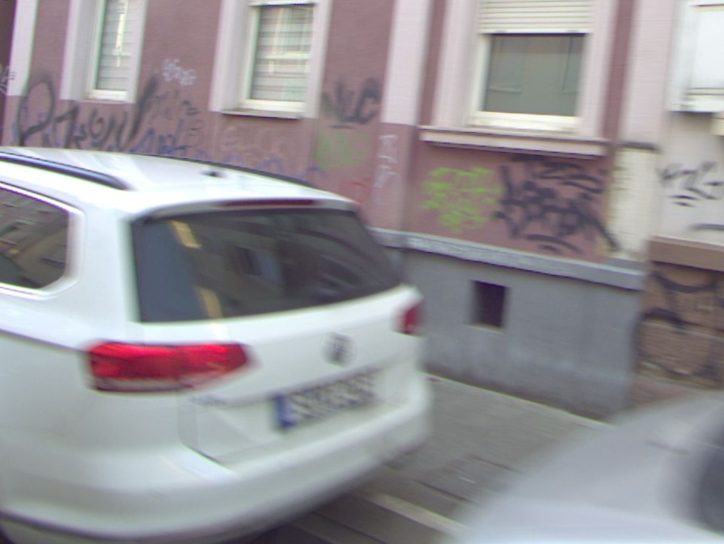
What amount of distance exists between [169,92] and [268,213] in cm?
564

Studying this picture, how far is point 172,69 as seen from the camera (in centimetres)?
830

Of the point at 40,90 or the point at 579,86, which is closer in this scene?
the point at 579,86

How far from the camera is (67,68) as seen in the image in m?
9.58

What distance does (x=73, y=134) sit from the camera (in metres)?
9.52

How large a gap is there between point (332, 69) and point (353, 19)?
1.52 feet

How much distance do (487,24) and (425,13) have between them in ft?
1.67

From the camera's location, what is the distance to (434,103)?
6.19m

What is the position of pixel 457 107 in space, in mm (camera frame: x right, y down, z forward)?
(761, -1252, 6106)

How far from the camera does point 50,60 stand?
9.82 m

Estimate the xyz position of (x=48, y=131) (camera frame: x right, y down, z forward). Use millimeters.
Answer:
(-3605, -1602, 9796)

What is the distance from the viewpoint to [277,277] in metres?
2.94

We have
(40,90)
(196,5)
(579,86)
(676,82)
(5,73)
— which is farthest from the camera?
(5,73)

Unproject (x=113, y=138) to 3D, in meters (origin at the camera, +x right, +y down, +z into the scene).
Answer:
(-2.66, -1.42, 9.03)

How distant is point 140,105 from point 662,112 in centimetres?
574

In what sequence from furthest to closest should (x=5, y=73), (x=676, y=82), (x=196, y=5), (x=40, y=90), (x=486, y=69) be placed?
(x=5, y=73) > (x=40, y=90) > (x=196, y=5) > (x=486, y=69) > (x=676, y=82)

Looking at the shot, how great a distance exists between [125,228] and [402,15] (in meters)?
4.13

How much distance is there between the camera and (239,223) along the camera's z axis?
2991 millimetres

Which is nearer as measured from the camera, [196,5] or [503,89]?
[503,89]

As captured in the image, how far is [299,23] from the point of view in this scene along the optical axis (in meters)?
7.55

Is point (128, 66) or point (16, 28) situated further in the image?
point (16, 28)

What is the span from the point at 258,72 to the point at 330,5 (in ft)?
4.41

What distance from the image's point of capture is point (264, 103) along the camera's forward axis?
25.5ft
